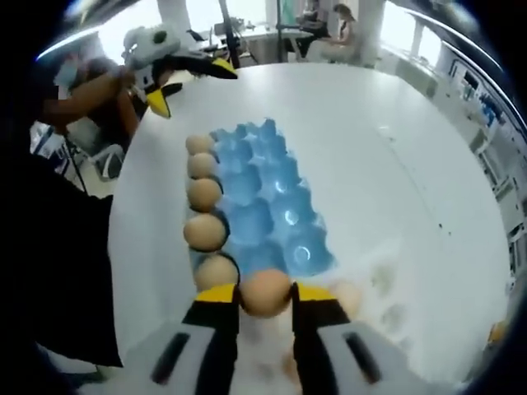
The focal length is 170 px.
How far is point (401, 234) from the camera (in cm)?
18.6
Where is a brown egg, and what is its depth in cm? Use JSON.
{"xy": [266, 298], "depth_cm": 9.5}
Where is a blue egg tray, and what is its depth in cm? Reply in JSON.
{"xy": [277, 232], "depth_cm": 16.9}
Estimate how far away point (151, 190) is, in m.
0.246
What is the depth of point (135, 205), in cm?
23.5
